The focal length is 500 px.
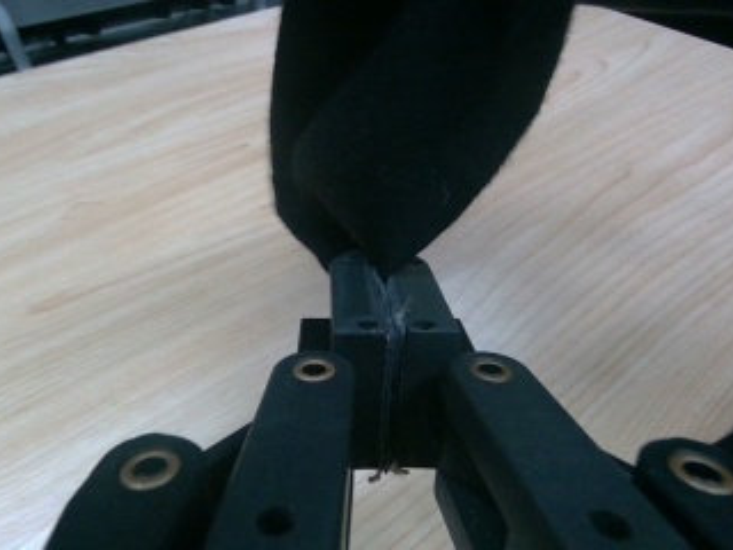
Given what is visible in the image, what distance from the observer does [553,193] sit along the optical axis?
281 mm

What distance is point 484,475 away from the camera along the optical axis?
0.064 m

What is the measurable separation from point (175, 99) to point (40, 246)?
0.154 m

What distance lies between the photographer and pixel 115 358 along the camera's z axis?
7.53 inches

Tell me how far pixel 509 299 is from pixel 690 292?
8.3 cm

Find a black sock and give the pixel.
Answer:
[404,127]

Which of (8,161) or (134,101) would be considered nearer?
(8,161)

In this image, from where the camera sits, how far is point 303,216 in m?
0.114

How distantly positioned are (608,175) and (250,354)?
0.226 meters

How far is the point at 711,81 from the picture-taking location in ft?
1.264

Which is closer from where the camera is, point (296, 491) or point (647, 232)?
point (296, 491)

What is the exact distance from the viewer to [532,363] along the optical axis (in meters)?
0.202

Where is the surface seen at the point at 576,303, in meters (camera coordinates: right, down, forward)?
(0.091, 0.013, 0.225)

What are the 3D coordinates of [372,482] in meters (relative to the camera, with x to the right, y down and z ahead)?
(0.002, 0.068, 0.163)

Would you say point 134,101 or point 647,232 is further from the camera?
point 134,101

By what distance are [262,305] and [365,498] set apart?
0.299ft

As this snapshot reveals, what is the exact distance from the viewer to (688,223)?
26.9 cm

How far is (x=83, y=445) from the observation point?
166mm
